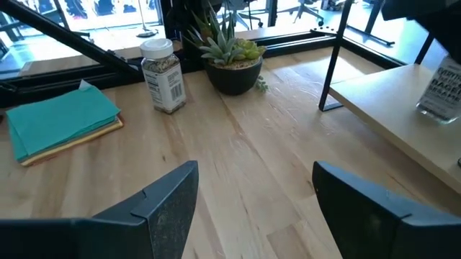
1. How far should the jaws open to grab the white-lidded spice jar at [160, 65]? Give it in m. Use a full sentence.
The white-lidded spice jar at [160, 65] is approximately 0.054 m in width.
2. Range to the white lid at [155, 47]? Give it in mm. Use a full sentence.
Measured from the camera, the white lid at [155, 47] is 312 mm away.
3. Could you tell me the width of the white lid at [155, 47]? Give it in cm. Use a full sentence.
Edge to edge, the white lid at [155, 47] spans 4.3 cm.
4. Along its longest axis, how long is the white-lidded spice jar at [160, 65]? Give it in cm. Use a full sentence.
Lengthwise, the white-lidded spice jar at [160, 65] comes in at around 11.0 cm.
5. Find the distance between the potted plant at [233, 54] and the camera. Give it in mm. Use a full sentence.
Seen from the camera, the potted plant at [233, 54] lies at a depth of 368 mm.
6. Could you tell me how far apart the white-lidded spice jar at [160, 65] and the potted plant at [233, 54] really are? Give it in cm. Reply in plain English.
Straight-line distance, the white-lidded spice jar at [160, 65] to the potted plant at [233, 54]: 11.3 cm.
